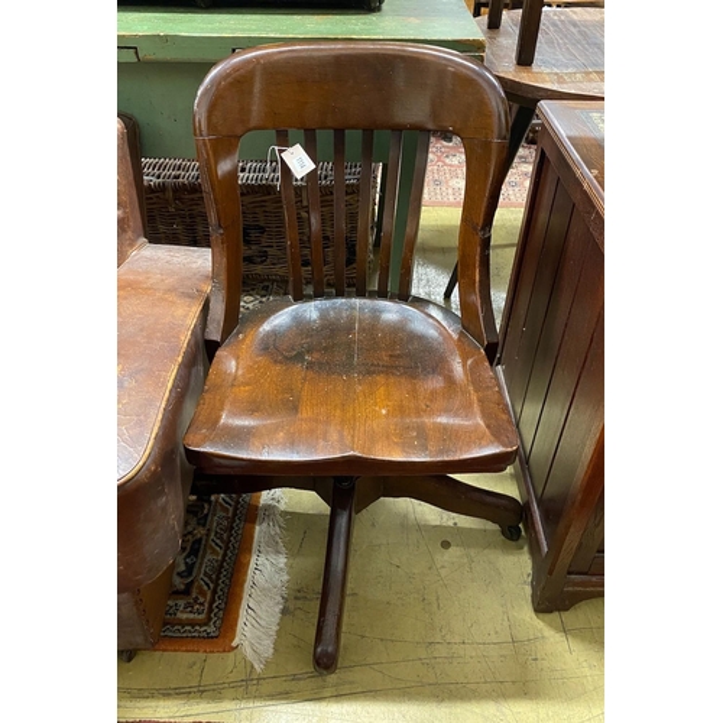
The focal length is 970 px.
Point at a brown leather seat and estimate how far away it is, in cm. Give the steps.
Location: (152, 407)
Edge pixels: (122, 125), (148, 645)
Apparent size = sqrt((148 - 122)^2 + (645 - 125)^2) = 521 px
Physical size ≈ 69.8 cm
Distance from the camera = focal length * physical size / apparent size = 970 * 69.8 / 521 = 130.0 cm
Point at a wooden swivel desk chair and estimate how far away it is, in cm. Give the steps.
Location: (359, 341)
Edge pixels: (333, 667), (346, 42)
Apparent size = sqrt((346 - 333)^2 + (667 - 42)^2) = 625 px
Physical size ≈ 88.3 cm
Distance from the camera = focal length * physical size / apparent size = 970 * 88.3 / 625 = 137.0 cm
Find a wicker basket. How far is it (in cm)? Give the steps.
Location: (258, 213)
Edge pixels: (145, 193), (356, 230)
Apparent size = sqrt((356 - 145)^2 + (230 - 193)^2) = 214 px
Physical size ≈ 47.7 cm
Distance from the camera = focal length * physical size / apparent size = 970 * 47.7 / 214 = 216.2 cm
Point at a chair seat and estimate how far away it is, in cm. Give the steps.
Location: (352, 394)
Edge pixels: (204, 394), (499, 394)
Apparent size = 499 - 204 = 295 px
Physical size ≈ 41.3 cm
Distance from the camera = focal length * physical size / apparent size = 970 * 41.3 / 295 = 135.8 cm
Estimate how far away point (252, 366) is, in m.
1.414
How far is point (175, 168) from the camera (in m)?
2.182
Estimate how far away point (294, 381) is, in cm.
138.7
